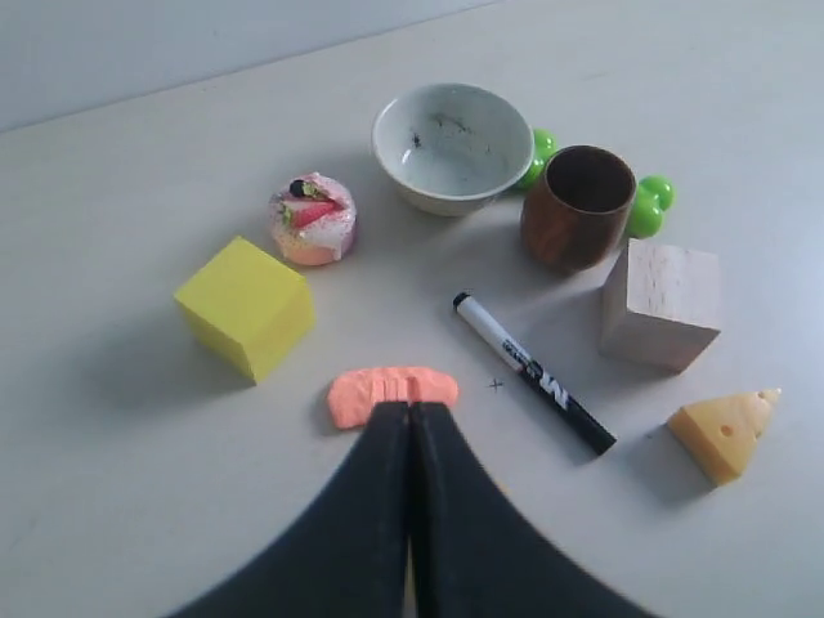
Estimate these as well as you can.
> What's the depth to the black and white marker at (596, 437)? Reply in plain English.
Roughly 41.1 centimetres from the viewpoint.
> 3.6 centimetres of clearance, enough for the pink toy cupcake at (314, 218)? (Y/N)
N
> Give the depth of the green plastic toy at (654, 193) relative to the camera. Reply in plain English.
The depth is 51.0 centimetres.
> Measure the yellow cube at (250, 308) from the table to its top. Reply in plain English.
I'd say 6.0 centimetres.
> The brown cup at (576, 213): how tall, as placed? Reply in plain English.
It's 8.1 centimetres tall.
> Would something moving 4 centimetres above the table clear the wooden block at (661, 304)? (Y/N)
N
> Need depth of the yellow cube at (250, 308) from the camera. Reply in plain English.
39.6 centimetres from the camera.
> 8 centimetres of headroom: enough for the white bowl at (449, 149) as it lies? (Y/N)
Y
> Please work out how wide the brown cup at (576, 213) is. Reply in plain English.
7.0 centimetres wide.
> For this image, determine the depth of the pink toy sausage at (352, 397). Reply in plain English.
Depth: 42.0 centimetres.
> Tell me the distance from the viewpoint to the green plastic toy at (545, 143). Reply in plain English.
Maybe 53.6 centimetres.
